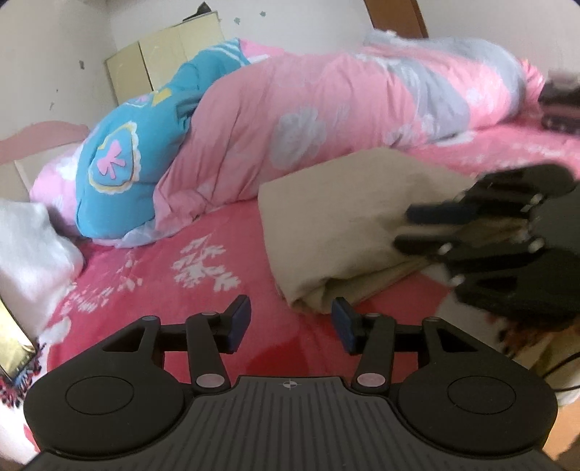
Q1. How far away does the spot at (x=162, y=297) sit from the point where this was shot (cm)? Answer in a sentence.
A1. It's about 27.2 cm away.

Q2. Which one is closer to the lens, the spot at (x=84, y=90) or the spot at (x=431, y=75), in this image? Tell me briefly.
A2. Going with the spot at (x=431, y=75).

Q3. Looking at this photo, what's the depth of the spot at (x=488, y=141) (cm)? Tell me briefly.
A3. About 46.2 cm.

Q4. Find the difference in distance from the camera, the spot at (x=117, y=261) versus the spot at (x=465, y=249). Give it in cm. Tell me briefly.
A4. Approximately 29.8 cm.

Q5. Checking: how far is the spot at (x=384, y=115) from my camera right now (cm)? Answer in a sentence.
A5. It's 46.6 cm away.

